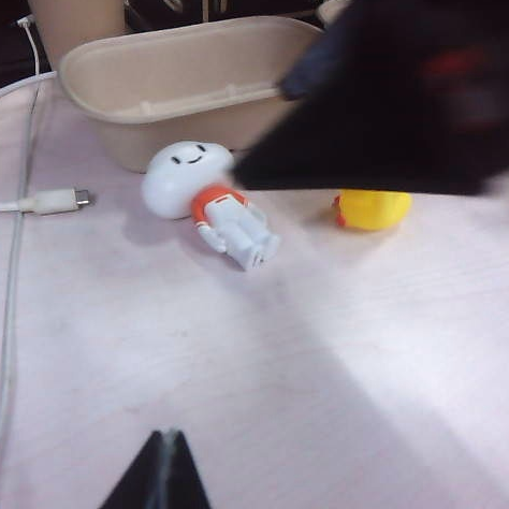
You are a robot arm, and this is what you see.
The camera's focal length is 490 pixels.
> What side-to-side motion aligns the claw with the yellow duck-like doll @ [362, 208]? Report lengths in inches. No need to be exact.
right 3 in
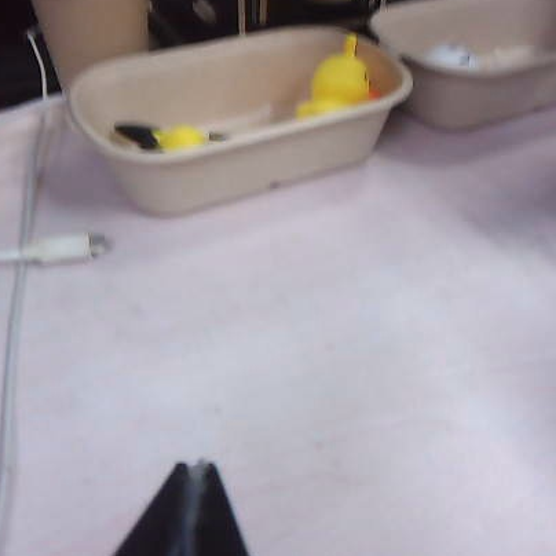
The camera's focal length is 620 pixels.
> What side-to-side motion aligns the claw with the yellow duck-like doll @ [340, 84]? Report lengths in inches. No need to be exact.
right 2 in
